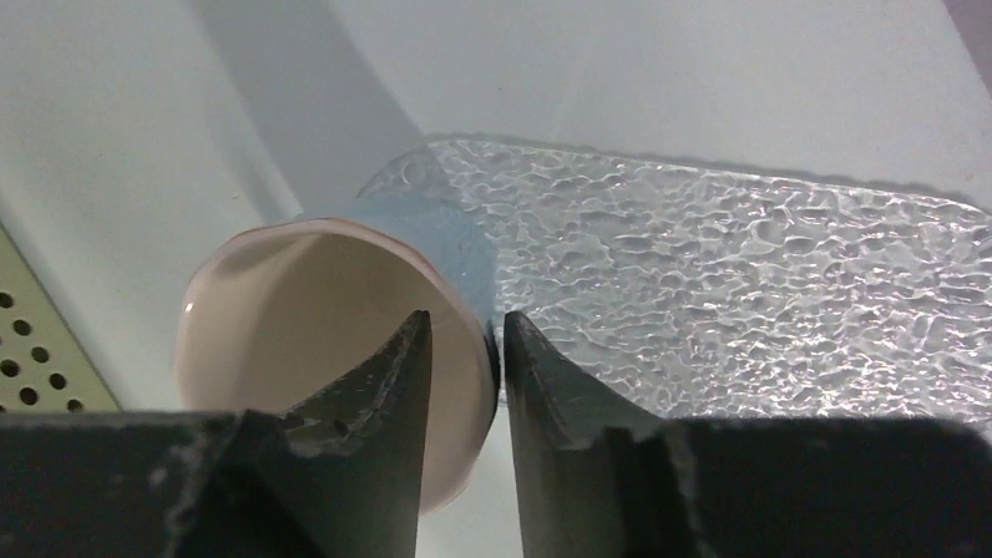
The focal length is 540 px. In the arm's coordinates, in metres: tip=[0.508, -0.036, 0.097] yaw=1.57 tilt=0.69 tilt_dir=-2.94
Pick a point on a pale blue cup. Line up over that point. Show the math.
Pale blue cup: pixel (297, 323)
Spot straight below the gripper: (500, 258)
Error right in the picture: about -0.058 m
Error up in the picture: about -0.007 m
Picture right, in the arm's axes = (cos(yaw), sin(yaw)) = (cos(1.57), sin(1.57)) = (0.001, 1.000)
Picture up, in the arm's axes = (-sin(yaw), cos(yaw)) = (-1.000, 0.001)
Move = error right * picture right + error up * picture up = -0.058 * (0.001, 1.000) + (-0.007) * (-1.000, 0.001) = (0.007, -0.058) m
Goal = tip + move = (0.508, -0.036) + (0.007, -0.058) = (0.515, -0.094) m
Length of the move = sqrt(0.007^2 + (-0.058)^2) = 0.058 m
Lined up already (within 0.02 m)? 0.058 >= 0.02, so no
